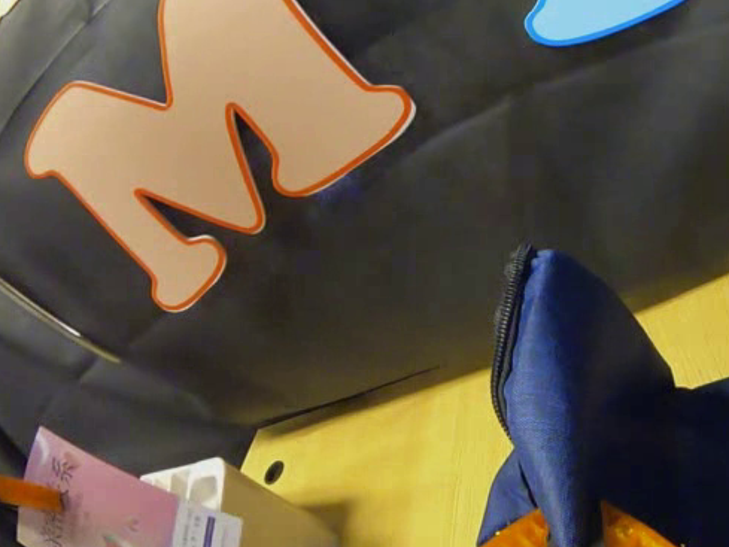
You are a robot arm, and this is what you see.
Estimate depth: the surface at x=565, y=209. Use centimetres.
43.0 centimetres
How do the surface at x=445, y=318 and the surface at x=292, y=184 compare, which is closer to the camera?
the surface at x=292, y=184
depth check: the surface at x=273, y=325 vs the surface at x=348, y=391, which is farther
the surface at x=348, y=391
